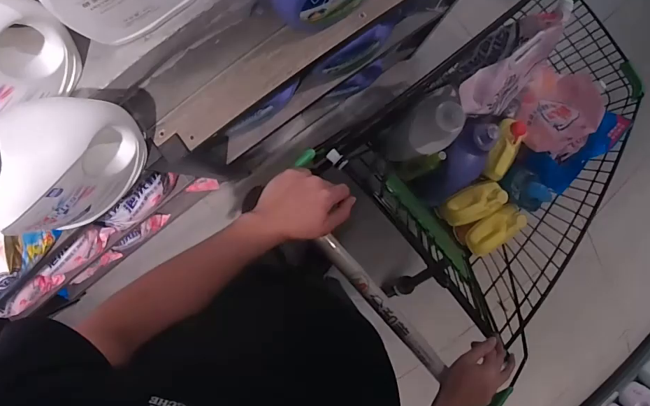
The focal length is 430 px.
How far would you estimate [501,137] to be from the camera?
0.903m

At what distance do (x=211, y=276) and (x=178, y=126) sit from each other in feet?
0.966

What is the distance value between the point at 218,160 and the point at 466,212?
593mm

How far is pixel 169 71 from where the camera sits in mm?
651

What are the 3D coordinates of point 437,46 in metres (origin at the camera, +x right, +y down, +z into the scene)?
(0.426, -0.557, 1.449)

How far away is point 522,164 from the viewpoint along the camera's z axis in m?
0.939

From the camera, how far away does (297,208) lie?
0.536 meters

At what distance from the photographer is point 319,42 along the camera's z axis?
671mm

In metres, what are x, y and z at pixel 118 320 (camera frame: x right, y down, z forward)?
(-0.198, 0.116, 0.373)

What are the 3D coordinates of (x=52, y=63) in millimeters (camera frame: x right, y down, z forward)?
(-354, -194, 467)

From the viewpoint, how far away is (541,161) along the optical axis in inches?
36.21

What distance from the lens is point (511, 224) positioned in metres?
0.924

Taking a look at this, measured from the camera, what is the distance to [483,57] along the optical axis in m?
0.896

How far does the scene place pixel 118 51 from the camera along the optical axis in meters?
0.542
